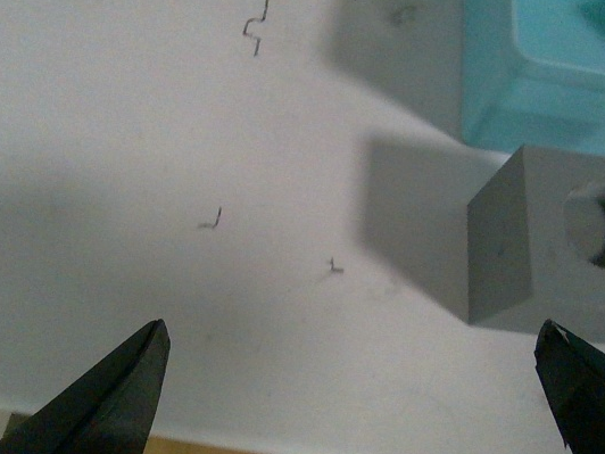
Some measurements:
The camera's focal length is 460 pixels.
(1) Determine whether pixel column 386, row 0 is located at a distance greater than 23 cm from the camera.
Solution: Yes.
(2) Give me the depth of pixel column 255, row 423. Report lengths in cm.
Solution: About 26 cm.
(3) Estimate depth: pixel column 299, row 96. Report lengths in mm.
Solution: About 356 mm.
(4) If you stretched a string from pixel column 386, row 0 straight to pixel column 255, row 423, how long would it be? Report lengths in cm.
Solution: About 36 cm.
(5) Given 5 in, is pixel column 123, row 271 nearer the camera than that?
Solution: No.
